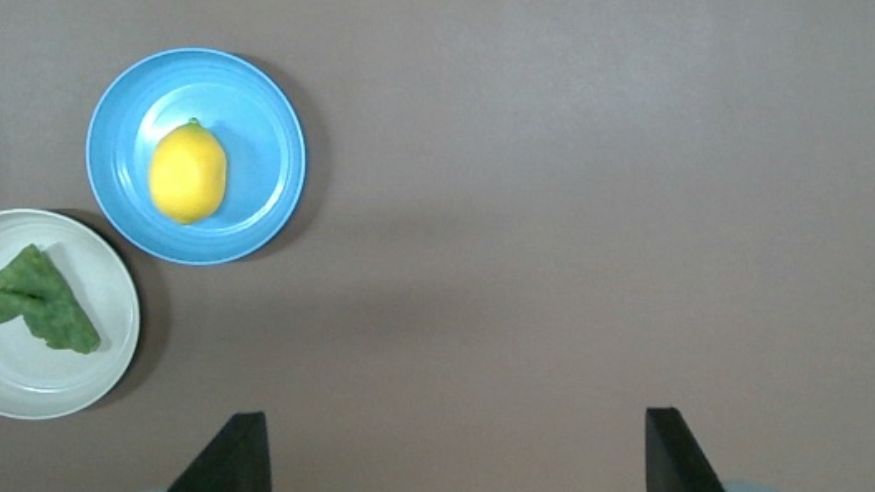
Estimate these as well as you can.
Suppose a half-photo thumbnail must exclude the lemon. Which half, right or left, should it show?
right
Is the claim 'the lemon is not on the left side of the photo' correct?
no
Is the blue plate at (174,86) lost if only the right half of the frame is kept?
yes
From one position equally far from both, which of the blue plate at (174,86) or the lemon would only fit entirely in the frame at a wider zoom?
the blue plate
Which should you avoid if you want the larger object, the lemon or the blue plate at (174,86)?
the lemon
